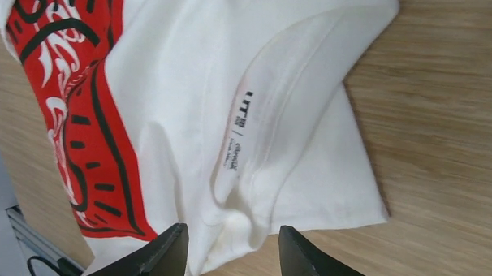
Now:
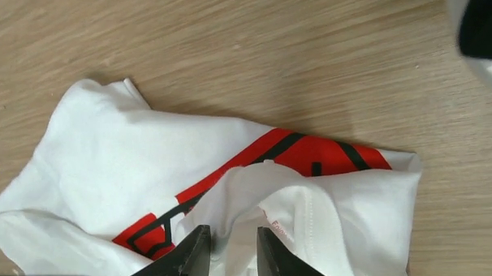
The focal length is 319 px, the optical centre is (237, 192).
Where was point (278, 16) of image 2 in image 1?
out of view
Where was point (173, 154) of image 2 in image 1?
out of view
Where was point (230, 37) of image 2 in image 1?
out of view
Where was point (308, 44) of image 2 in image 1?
out of view
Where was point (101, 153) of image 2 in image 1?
out of view
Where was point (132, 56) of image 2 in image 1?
out of view
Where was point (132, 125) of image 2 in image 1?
out of view
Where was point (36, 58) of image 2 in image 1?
out of view
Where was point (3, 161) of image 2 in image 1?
out of view
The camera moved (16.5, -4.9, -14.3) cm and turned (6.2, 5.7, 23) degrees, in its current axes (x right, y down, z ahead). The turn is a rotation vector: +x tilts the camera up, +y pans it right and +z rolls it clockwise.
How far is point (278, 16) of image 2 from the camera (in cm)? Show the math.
Match in image 1: out of view, so can't triangulate
Depth by eye ≈ 18.2 cm
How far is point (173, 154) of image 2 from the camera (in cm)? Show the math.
Match in image 1: out of view, so can't triangulate
Depth by eye ≈ 24.3 cm
